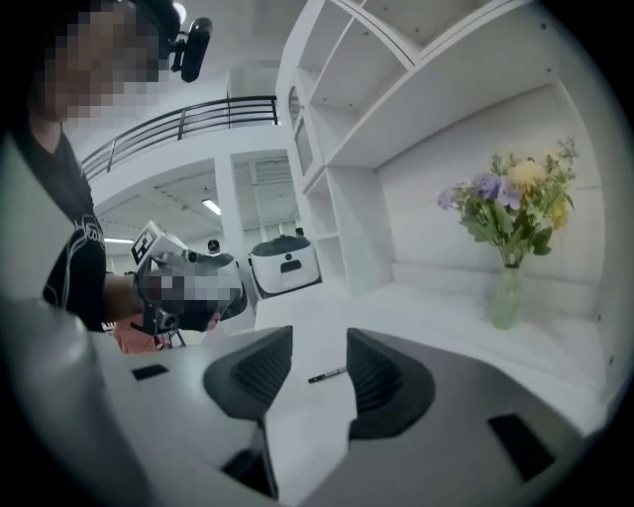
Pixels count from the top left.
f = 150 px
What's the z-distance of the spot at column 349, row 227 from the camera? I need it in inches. 20.9
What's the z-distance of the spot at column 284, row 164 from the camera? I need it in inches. 104.3
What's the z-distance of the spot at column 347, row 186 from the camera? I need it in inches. 20.7
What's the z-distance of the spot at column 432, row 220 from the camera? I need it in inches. 16.4
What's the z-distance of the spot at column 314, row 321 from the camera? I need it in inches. 17.4
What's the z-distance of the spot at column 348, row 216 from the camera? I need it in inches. 20.8
